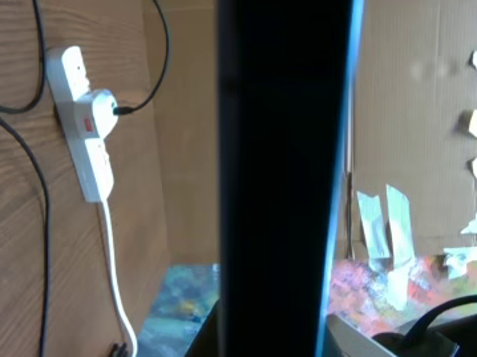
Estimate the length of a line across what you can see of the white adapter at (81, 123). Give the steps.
Real span: about 6.3 cm
Endpoints: (63, 129), (113, 114)
Span in pixels = sqrt((113 - 63)^2 + (129 - 114)^2) = 52 px
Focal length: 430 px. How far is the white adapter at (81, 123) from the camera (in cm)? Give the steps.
Depth = focal length * real span / span in pixels = 430 * 6.3 / 52 = 52.1 cm
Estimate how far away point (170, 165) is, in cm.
101.7
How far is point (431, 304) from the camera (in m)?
1.107
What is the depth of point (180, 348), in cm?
115.0
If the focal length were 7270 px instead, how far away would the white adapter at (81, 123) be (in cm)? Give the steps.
Depth = focal length * real span / span in pixels = 7270 * 6.3 / 52 = 880.8 cm
